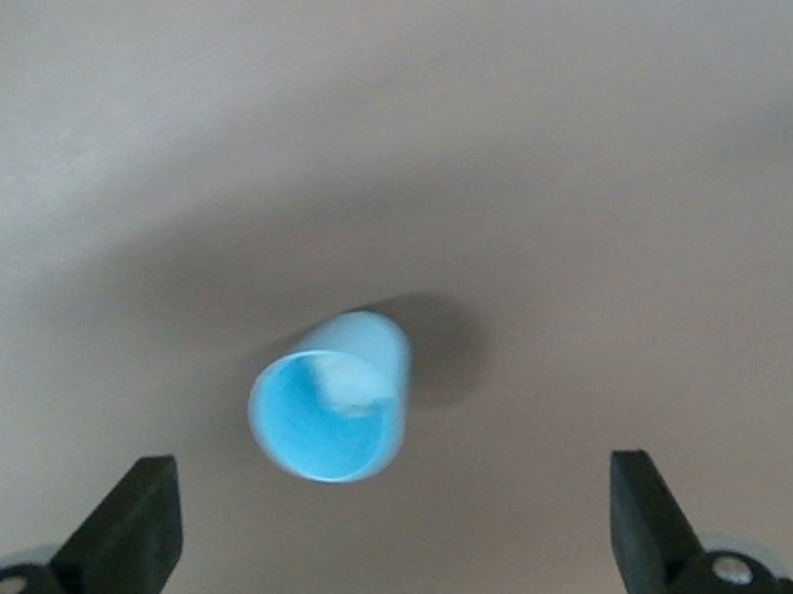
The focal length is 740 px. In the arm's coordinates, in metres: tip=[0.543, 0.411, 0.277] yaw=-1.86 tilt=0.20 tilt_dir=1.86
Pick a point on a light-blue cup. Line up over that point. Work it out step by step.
Light-blue cup: pixel (326, 405)
Going straight down, the gripper lands at: (501, 196)
Offset right in the image ≈ -0.098 m
Offset up in the image ≈ -0.117 m
Image right, in the arm's axes = (cos(yaw), sin(yaw)) = (cos(-1.86), sin(-1.86)) = (-0.285, -0.958)
Image up, in the arm's axes = (-sin(yaw), cos(yaw)) = (0.958, -0.285)
Move = offset right × image right + offset up × image up = -0.098 × (-0.285, -0.958) + (-0.117) × (0.958, -0.285) = (-0.084, 0.127) m
New position = tip + move = (0.543, 0.411) + (-0.084, 0.127) = (0.459, 0.538) m
Length of the move = √((-0.084)² + 0.127²) = 0.152 m
Lined up before the move (within 0.02 m)? 0.152 ≥ 0.02, so no
